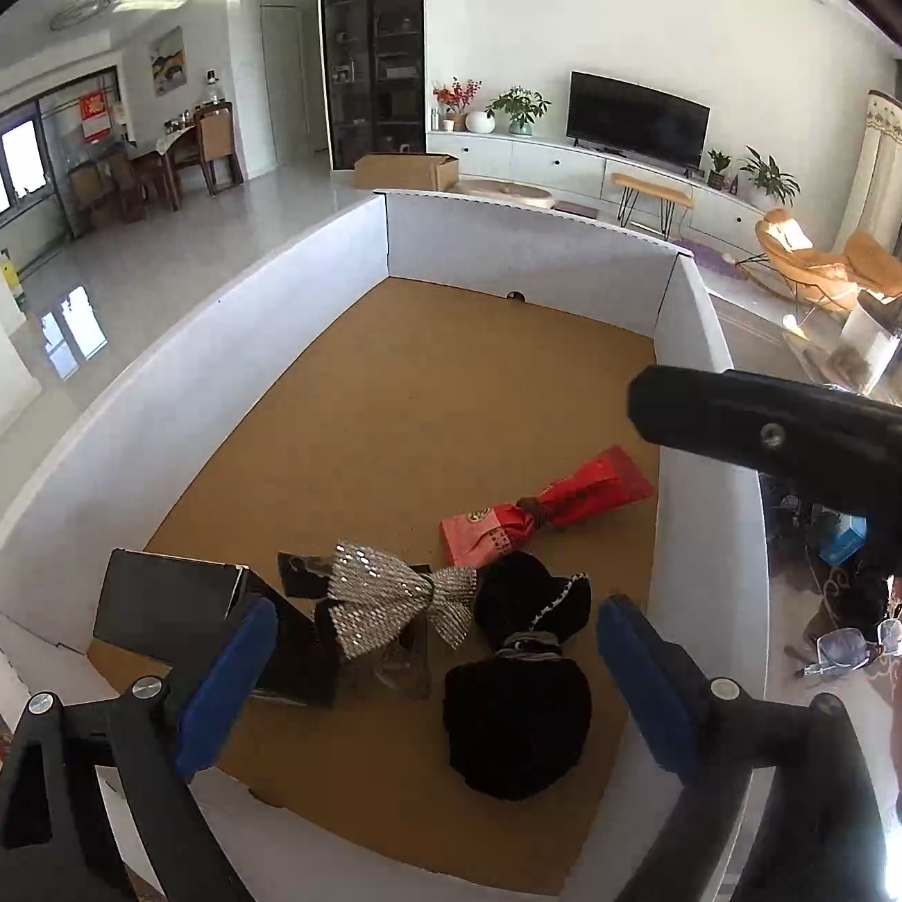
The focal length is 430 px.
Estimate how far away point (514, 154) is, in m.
2.154
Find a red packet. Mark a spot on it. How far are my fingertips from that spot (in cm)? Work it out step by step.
Where the fingertips would meet: pixel (430, 592), depth ≈ 13.1 cm
Red packet: pixel (606, 483), depth ≈ 21.0 cm
Forward = object depth − fingertip depth = 21.0 − 13.1 = 7.9 cm
Right of the fingertips ≈ 9.2 cm
Down from the fingertips ≈ -3.3 cm
Straight-line distance = √(forward² + right² + down²) = √(7.9² + 9.2² + (-3.3)²) = 12.6 cm
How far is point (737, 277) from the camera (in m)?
1.688
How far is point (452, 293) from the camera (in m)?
0.409
